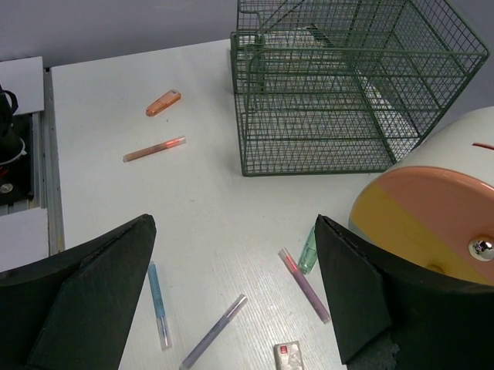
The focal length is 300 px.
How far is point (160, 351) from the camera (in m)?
0.384
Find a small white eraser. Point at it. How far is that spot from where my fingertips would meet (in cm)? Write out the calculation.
Where the fingertips would meet: at (234, 223), depth ≈ 14.9 cm
Small white eraser: at (287, 356), depth ≈ 37.8 cm
Ahead = object depth - fingertip depth = 37.8 - 14.9 = 22.9 cm
Right of the fingertips ≈ 5.7 cm
Down from the fingertips ≈ 19.4 cm
Straight-line distance = sqrt(ahead^2 + right^2 + down^2) = sqrt(22.9^2 + 5.7^2 + 19.4^2) = 30.5 cm
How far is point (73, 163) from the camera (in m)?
0.540
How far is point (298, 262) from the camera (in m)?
0.463
